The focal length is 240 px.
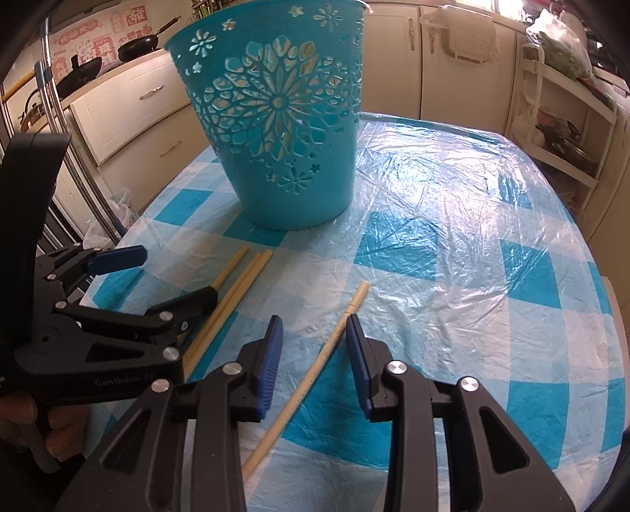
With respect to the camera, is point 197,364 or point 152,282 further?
point 152,282

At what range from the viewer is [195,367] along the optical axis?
122 millimetres

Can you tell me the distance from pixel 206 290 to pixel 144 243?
131 mm

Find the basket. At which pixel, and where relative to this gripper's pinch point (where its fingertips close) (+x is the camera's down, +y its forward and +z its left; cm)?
[284, 138], offset (-10.7, -0.7, 1.8)

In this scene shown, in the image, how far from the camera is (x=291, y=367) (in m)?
0.119

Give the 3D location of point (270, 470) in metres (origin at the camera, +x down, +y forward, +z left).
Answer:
(0.099, 0.083, 0.021)

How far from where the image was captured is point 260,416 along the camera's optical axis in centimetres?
6.7

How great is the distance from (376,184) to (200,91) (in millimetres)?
165

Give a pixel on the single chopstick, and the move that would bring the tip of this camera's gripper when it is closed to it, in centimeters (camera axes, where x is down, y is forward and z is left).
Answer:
(330, 342), offset (0.6, -0.4, -0.8)

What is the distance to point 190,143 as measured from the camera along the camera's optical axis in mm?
1094

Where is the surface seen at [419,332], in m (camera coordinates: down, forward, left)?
(0.038, 0.122, -0.058)

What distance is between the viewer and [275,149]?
0.419ft

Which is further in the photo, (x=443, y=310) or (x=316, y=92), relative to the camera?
(x=443, y=310)

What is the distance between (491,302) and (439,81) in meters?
0.941

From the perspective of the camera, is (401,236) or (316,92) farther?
(401,236)

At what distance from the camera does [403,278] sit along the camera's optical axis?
14.6 cm

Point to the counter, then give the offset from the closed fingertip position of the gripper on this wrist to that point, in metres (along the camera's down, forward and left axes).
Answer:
(472, 236), offset (-0.058, 0.029, -0.122)

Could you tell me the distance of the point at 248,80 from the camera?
0.091 meters

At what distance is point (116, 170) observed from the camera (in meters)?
0.739

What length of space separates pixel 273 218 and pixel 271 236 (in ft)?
0.048
